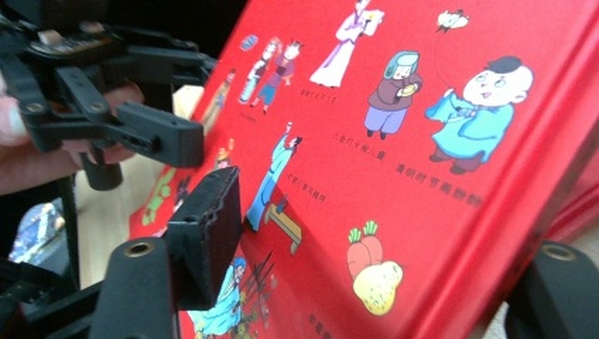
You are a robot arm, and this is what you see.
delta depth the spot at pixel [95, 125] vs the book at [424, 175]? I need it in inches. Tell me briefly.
Roughly 3.3 inches farther from the camera.
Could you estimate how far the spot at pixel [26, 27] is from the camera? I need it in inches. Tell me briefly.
Around 6.5 inches.
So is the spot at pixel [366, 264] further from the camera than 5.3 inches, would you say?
nope
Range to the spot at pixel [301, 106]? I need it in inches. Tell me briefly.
Maybe 3.8 inches.
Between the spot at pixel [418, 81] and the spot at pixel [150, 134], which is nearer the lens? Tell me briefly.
The nearer one is the spot at pixel [418, 81].
